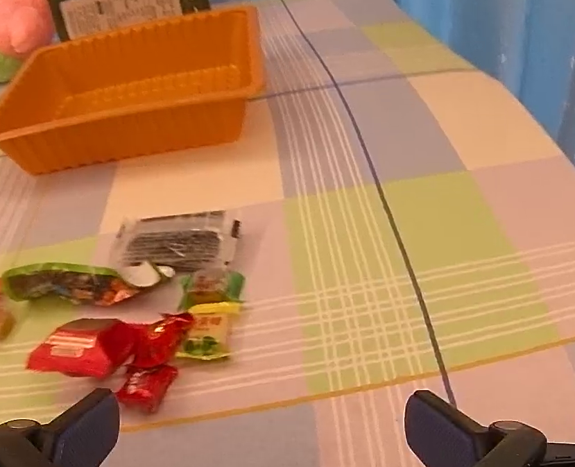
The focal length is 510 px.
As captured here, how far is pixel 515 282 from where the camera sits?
0.997 ft

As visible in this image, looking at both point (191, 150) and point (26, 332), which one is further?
point (191, 150)

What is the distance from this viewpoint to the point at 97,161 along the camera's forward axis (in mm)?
460

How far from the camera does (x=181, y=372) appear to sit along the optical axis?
28.2 centimetres

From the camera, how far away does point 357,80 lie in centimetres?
52.6

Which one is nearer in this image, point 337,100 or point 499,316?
point 499,316

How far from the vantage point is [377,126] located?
455 millimetres

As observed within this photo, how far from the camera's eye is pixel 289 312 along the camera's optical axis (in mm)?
308

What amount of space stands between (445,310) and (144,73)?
1.453 feet

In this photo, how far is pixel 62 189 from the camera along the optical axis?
0.44 m

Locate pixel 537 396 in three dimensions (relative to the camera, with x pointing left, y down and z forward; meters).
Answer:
(-0.133, 0.083, 0.243)

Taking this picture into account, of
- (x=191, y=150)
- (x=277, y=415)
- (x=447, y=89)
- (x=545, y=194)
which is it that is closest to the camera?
(x=277, y=415)

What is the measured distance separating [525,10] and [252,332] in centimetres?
82.2

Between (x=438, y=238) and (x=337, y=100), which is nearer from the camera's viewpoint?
(x=438, y=238)

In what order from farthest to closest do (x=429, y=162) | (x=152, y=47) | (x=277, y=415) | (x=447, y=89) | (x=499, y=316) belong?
1. (x=152, y=47)
2. (x=447, y=89)
3. (x=429, y=162)
4. (x=499, y=316)
5. (x=277, y=415)

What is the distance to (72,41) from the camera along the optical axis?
55.1 cm

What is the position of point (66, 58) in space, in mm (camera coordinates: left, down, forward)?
(257, -211, 552)

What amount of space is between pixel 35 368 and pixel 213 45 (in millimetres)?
423

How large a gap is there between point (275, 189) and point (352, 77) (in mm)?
204

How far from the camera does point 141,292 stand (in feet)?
1.08

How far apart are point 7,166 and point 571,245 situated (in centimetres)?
52.1

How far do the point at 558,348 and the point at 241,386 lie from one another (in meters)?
0.18

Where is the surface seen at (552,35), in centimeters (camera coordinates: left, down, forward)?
(-51.5, -39.1, 86.6)
